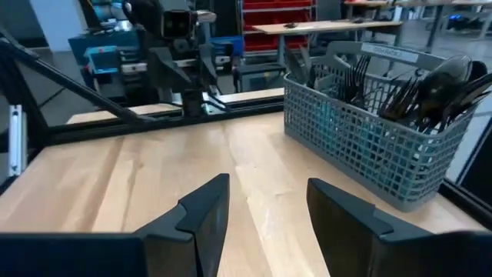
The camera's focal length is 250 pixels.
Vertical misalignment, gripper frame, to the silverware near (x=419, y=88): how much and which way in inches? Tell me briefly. Estimate: 0.3 inches up.
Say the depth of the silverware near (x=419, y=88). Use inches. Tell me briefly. Depth: 12.2 inches.
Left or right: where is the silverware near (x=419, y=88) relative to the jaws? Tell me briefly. I'm going with right.
